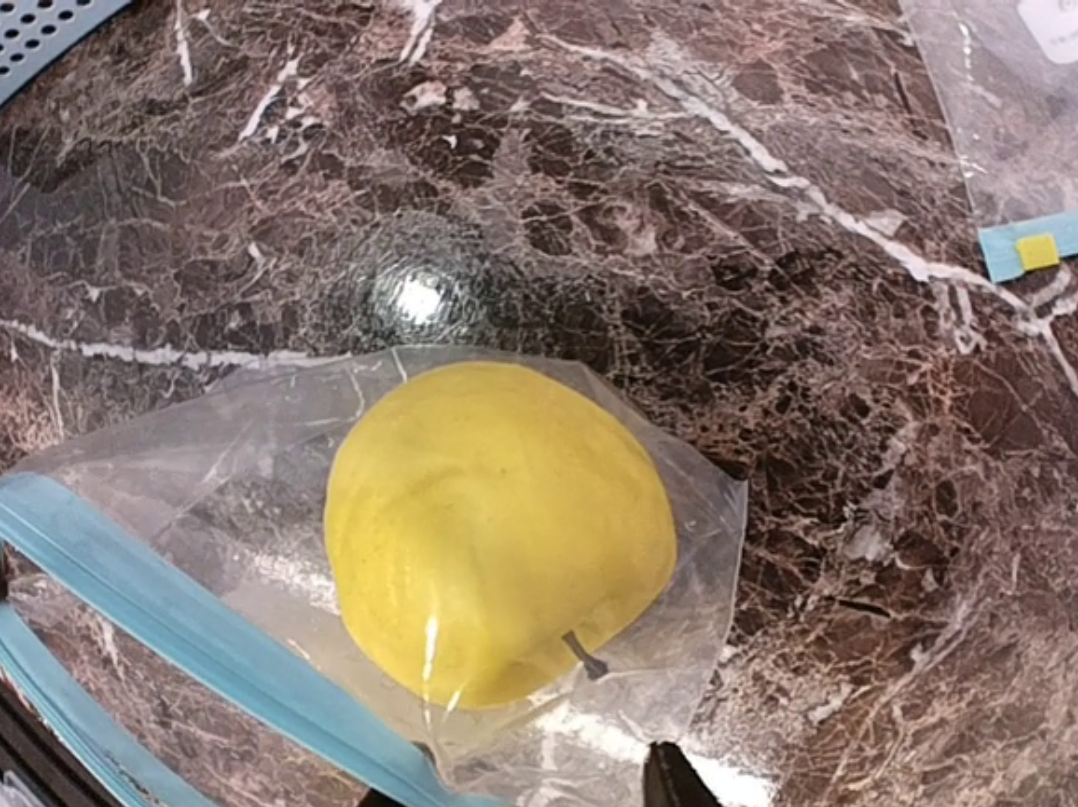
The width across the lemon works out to 2.8 in.
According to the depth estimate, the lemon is 4.3 in from the camera.
